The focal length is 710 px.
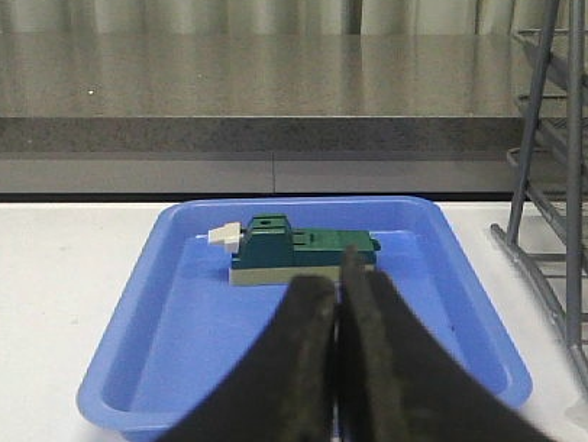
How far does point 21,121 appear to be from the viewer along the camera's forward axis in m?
0.742

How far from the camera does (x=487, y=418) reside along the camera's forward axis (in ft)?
0.244

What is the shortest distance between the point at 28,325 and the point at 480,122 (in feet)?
1.495

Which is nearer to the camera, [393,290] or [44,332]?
[393,290]

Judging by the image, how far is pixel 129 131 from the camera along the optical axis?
742mm

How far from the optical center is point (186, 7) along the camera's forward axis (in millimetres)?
1238

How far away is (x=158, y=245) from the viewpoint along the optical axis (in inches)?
23.83

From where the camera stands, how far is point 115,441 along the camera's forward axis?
0.429 metres

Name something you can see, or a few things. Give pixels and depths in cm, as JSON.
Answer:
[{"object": "tray", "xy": [465, 318], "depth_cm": 50.4}]

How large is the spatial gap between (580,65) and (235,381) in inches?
16.61

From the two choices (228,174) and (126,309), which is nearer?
(126,309)

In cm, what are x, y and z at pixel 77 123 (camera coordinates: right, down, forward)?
(-22.2, -10.0, 74.0)

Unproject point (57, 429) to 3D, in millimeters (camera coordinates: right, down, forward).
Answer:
(-138, 121, 442)

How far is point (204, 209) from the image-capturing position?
679mm

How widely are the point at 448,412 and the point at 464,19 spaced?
1.255m

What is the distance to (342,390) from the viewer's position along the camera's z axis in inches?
4.24

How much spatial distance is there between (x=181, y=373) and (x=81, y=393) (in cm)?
7.9
